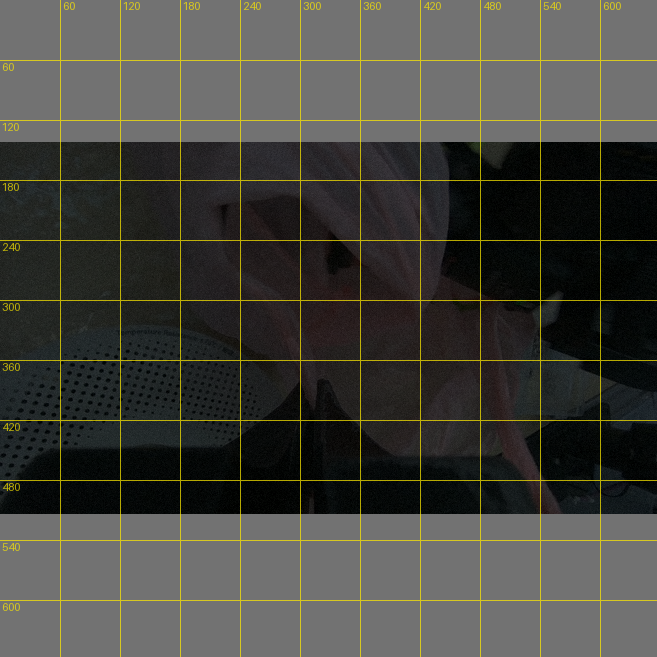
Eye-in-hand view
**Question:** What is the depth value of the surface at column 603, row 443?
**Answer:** 496 mm

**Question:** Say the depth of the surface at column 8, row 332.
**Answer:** 216 mm

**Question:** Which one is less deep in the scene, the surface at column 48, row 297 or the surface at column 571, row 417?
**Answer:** the surface at column 48, row 297

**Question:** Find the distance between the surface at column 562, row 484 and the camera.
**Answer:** 522 mm

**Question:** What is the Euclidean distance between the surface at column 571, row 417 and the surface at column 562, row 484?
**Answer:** 106 mm

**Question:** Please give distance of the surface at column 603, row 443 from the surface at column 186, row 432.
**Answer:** 587 mm

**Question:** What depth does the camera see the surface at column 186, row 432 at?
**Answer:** 208 mm

